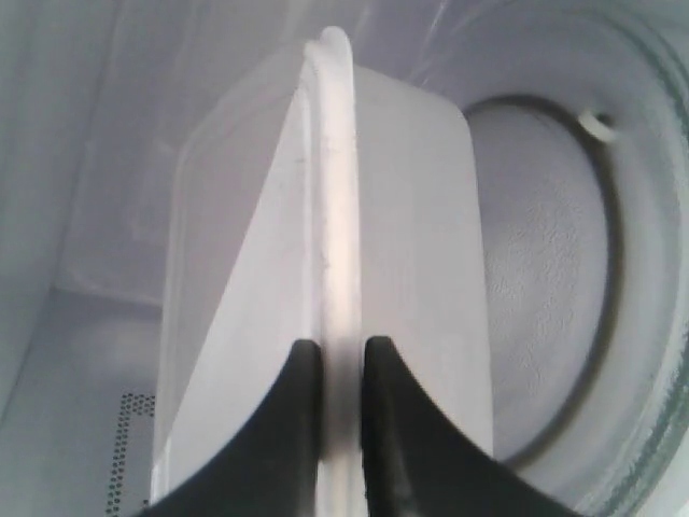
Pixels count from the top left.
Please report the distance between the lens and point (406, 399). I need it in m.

That's 0.089 m.

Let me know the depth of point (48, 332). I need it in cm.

Around 34.6 cm.

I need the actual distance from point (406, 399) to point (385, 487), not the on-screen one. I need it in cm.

I'd say 2.5 cm.

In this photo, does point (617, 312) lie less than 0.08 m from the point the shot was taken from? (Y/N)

N

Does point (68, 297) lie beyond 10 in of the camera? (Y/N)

Y

